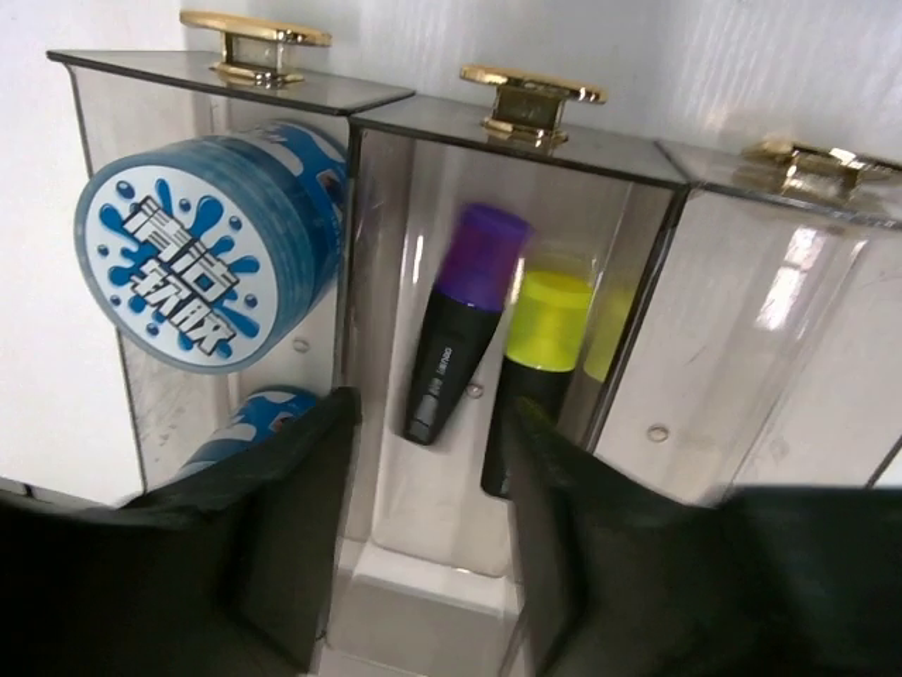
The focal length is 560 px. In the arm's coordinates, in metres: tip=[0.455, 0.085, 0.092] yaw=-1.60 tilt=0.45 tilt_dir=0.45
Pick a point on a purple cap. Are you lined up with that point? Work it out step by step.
Purple cap: at (489, 239)
Spot straight below the gripper: (470, 317)
Offset right in the picture ≈ 0.005 m
Offset up in the picture ≈ 0.028 m
Picture right, in the arm's axes = (cos(yaw), sin(yaw)) = (cos(-1.60), sin(-1.60)) = (-0.029, -1.000)
Picture up, in the arm's axes = (-sin(yaw), cos(yaw)) = (1.000, -0.029)
Move = offset right * picture right + offset up * picture up = 0.005 * (-0.029, -1.000) + 0.028 * (1.000, -0.029) = (0.028, -0.006) m
Goal = tip + move = (0.455, 0.085) + (0.028, -0.006) = (0.483, 0.079) m
Length of the move = sqrt(0.028^2 + (-0.006)^2) = 0.029 m
Lined up (within 0.02 m)? 0.029 >= 0.02, so no
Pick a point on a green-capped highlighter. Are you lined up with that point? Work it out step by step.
Green-capped highlighter: at (553, 303)
Spot straight below the gripper: (470, 317)
Offset right in the picture ≈ 0.029 m
Offset up in the picture ≈ 0.007 m
Picture right, in the arm's axes = (cos(yaw), sin(yaw)) = (cos(-1.60), sin(-1.60)) = (-0.029, -1.000)
Picture up, in the arm's axes = (-sin(yaw), cos(yaw)) = (1.000, -0.029)
Move = offset right * picture right + offset up * picture up = 0.029 * (-0.029, -1.000) + 0.007 * (1.000, -0.029) = (0.006, -0.029) m
Goal = tip + move = (0.455, 0.085) + (0.006, -0.029) = (0.461, 0.056) m
Length of the move = sqrt(0.006^2 + (-0.029)^2) = 0.030 m
Lined up (within 0.02 m)? 0.030 >= 0.02, so no
